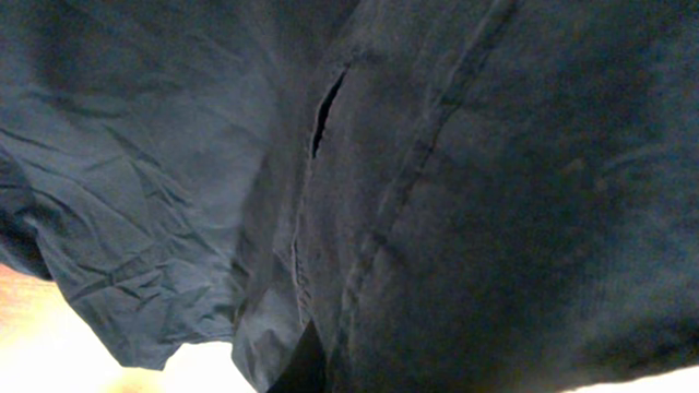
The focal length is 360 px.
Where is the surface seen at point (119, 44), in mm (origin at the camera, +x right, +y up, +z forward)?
(-146, 97, 226)

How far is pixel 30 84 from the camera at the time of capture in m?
0.236

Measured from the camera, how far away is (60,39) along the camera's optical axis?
22.7 centimetres

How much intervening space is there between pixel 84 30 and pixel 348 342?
0.268 metres

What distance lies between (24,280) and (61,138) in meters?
0.220

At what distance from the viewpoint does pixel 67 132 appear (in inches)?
9.71

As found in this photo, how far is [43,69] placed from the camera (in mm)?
232

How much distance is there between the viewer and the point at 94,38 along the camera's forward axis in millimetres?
226

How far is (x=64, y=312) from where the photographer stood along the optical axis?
1.199 feet

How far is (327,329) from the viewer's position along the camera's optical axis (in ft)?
0.248

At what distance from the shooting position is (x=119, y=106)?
238mm

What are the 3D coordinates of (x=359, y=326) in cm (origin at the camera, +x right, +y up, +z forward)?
(0.2, -2.4, 6.4)

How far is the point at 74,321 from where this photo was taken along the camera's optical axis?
1.200 feet

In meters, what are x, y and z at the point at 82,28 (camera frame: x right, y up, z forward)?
(-0.169, 0.107, 0.225)

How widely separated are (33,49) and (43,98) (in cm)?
3.1
